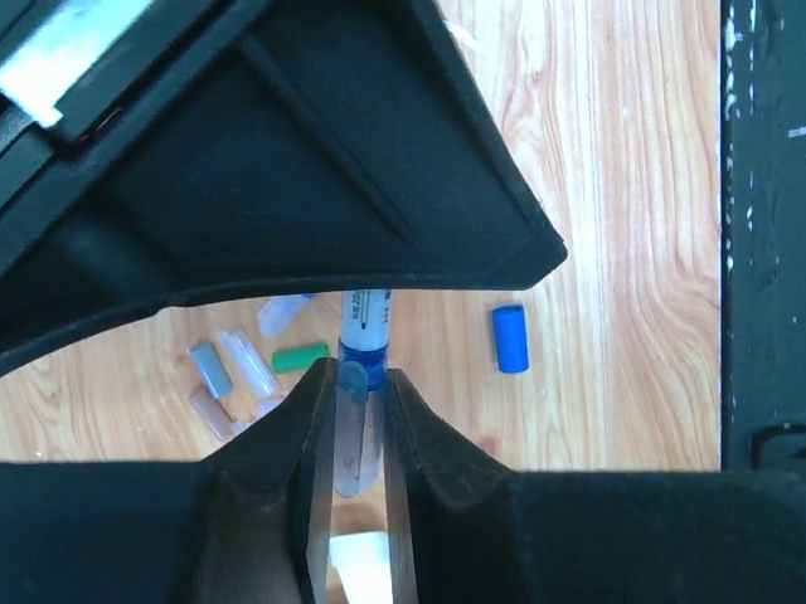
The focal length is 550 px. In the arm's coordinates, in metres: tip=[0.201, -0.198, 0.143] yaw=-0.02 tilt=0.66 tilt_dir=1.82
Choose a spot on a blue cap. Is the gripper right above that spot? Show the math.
Blue cap: pixel (509, 315)
Spot straight below the gripper: (358, 375)
Error right in the image ≈ 0.046 m
Error up in the image ≈ -0.011 m (as if seen from straight overhead; perspective puts the point's pixel above the landing spot)
Image right, in the arm's axes = (cos(yaw), sin(yaw)) = (cos(-0.02), sin(-0.02)) = (1.000, -0.020)
Image up, in the arm's axes = (-sin(yaw), cos(yaw)) = (0.020, 1.000)
Move = error right × image right + error up × image up = 0.046 × (1.000, -0.020) + (-0.011) × (0.020, 1.000) = (0.046, -0.012) m
New position = tip + move = (0.201, -0.198) + (0.046, -0.012) = (0.247, -0.210) m
Distance to move = √(0.046² + (-0.012)²) = 0.048 m
Lined up (within 0.02 m)? 0.048 ≥ 0.02, so no
